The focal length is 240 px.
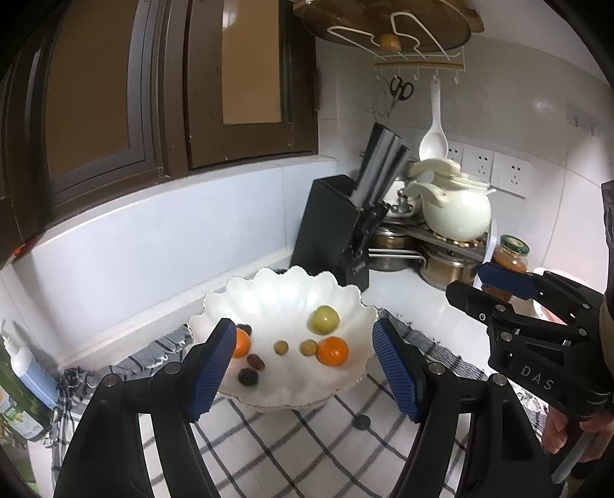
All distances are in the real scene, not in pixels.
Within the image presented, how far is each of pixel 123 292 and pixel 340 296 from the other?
1.244ft

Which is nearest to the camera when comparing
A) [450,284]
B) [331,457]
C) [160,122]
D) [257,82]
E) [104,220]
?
[450,284]

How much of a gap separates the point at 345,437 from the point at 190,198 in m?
0.421

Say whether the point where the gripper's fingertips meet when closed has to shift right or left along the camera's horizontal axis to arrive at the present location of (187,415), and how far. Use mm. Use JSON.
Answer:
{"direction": "left", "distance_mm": 37}

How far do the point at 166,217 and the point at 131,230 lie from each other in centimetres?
6.5

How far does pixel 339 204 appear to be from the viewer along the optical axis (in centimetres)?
36.9

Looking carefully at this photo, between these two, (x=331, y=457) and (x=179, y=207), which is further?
(x=179, y=207)

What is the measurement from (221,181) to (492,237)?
0.506m

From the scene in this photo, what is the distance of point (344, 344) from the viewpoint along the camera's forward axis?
12.73 inches

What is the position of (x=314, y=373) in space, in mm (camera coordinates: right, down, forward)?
(15, 163, 313)

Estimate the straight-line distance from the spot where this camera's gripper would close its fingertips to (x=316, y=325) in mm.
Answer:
243

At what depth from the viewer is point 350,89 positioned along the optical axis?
49.1cm

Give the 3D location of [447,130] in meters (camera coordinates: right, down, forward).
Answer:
(0.373, -0.339, 0.458)

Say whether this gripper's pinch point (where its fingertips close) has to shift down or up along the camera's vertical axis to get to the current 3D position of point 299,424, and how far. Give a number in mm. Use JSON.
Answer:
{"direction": "down", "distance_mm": 175}

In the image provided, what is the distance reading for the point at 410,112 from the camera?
1.414 ft

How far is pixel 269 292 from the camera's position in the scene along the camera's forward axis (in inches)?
17.22

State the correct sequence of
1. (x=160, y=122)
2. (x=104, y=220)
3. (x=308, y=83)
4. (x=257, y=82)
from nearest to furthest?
(x=104, y=220) < (x=160, y=122) < (x=257, y=82) < (x=308, y=83)

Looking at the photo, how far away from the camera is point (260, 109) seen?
1.493ft

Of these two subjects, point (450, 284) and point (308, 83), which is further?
point (308, 83)

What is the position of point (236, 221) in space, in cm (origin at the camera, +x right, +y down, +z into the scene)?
(-12.8, -7.4, 43.5)

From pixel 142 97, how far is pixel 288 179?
381 millimetres

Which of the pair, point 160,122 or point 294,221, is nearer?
point 160,122

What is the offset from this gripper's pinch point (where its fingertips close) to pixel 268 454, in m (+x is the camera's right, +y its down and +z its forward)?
(-0.042, 0.199, 0.080)

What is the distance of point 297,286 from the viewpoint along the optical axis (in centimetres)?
44.2

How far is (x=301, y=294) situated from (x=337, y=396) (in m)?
0.205

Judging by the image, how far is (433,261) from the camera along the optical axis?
47.0cm

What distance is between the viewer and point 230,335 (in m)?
0.108
